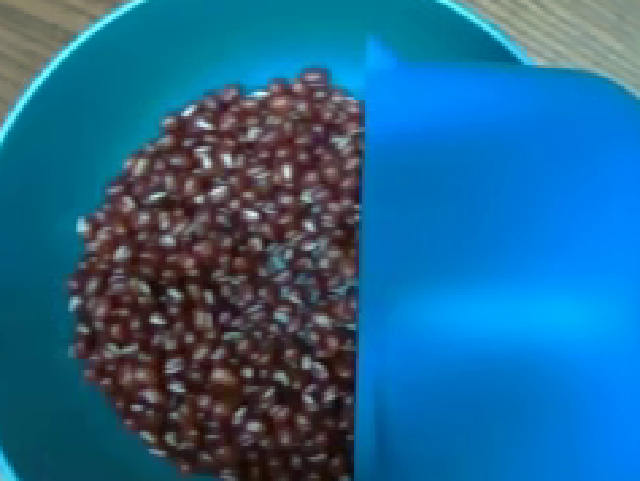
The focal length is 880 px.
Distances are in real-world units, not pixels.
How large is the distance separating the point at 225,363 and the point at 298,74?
0.091m

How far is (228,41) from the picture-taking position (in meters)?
0.256

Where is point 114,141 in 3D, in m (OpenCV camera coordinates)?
(-0.060, -0.029, 0.263)

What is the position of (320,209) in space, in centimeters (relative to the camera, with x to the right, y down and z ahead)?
(0.1, -0.9, 26.8)

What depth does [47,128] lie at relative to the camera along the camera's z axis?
0.783 ft

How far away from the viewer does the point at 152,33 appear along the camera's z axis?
23.9cm

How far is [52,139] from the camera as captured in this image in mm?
243

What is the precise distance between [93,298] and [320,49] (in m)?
0.098

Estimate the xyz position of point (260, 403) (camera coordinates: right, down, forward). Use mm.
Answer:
(-17, 48, 263)

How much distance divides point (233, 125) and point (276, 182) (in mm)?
22

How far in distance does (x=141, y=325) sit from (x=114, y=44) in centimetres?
8.1

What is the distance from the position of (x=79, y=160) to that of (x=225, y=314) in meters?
0.061

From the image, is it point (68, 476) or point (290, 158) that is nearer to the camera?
point (68, 476)

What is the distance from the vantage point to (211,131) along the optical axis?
0.270m

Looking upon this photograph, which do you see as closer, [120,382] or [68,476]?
[68,476]

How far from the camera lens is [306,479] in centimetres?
26.1

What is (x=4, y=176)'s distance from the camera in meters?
0.233

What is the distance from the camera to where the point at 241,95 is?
0.901ft

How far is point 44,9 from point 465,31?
7.33 inches

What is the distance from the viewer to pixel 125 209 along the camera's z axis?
0.866ft
